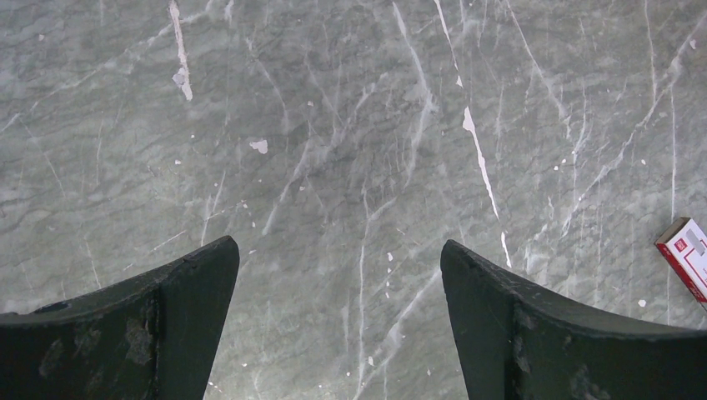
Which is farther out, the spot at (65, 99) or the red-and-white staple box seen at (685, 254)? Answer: The red-and-white staple box seen at (685, 254)
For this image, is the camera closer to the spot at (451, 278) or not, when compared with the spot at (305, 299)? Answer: Yep
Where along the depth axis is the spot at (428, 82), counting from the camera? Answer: 31 cm
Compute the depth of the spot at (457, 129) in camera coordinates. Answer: 31 cm
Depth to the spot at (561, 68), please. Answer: 33 cm
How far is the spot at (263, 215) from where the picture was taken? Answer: 28 cm
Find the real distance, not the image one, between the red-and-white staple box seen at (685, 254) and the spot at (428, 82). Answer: 28 cm
